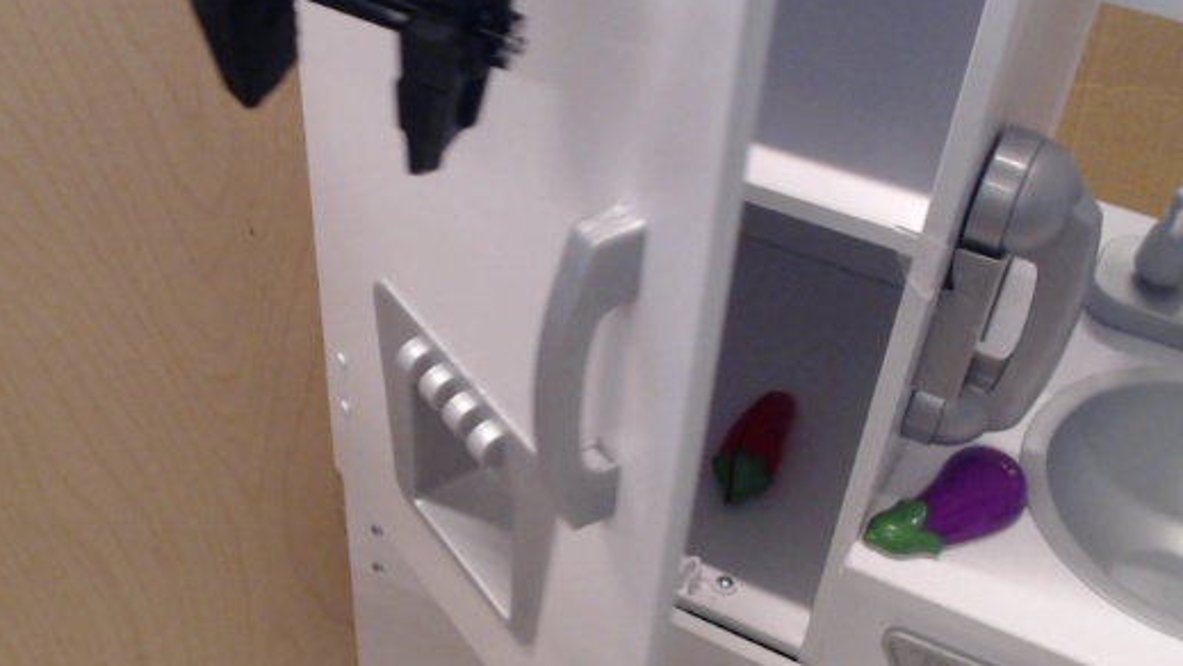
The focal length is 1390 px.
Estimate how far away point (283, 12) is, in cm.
38.1
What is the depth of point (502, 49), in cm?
33.0
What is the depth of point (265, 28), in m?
0.38
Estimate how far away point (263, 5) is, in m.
0.37
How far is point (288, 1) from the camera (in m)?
0.38
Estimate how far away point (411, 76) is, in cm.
33.9
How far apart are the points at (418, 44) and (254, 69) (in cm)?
6.9
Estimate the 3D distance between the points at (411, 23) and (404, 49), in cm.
0.6
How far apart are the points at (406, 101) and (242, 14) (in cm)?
5.4
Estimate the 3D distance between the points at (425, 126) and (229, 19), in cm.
6.0
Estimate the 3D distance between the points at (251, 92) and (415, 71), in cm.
6.6
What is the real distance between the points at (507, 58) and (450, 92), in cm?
1.6
